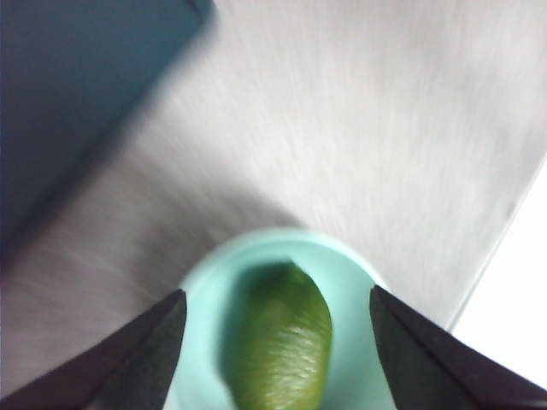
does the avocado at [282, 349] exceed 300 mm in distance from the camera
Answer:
No.
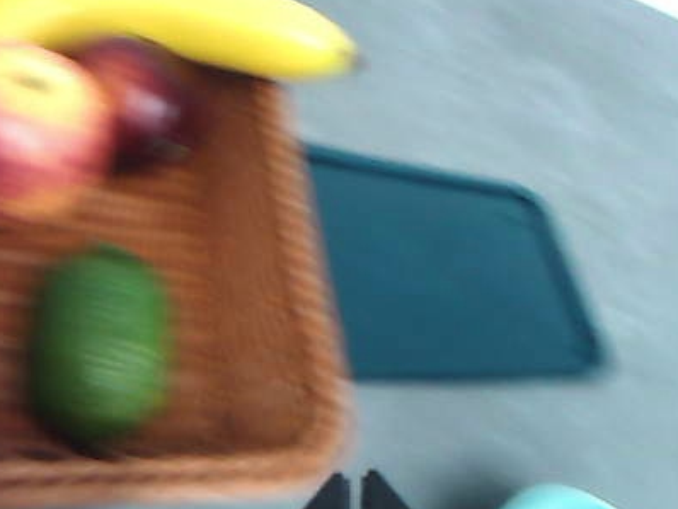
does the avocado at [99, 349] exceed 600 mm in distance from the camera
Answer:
No.
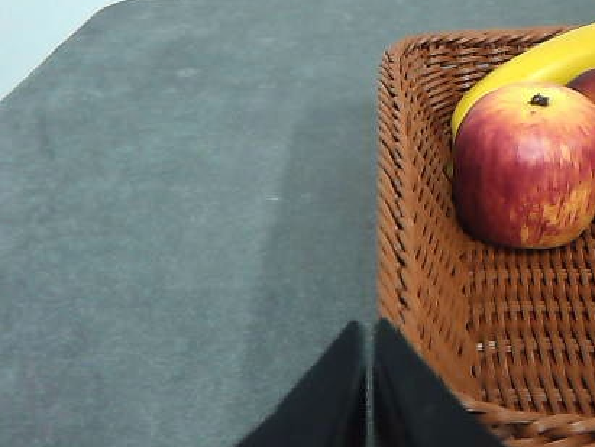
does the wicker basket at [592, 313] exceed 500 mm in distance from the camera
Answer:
No.
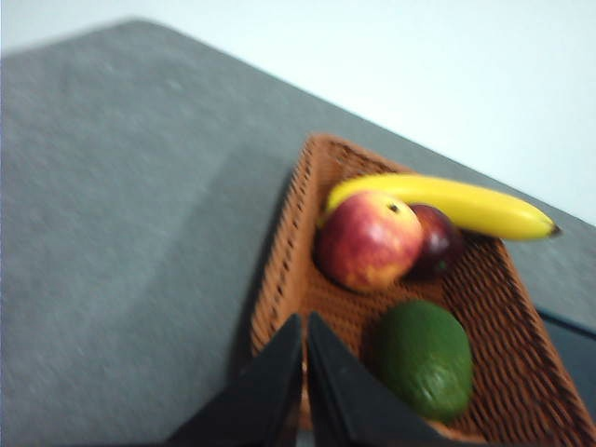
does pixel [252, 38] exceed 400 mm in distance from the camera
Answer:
Yes.
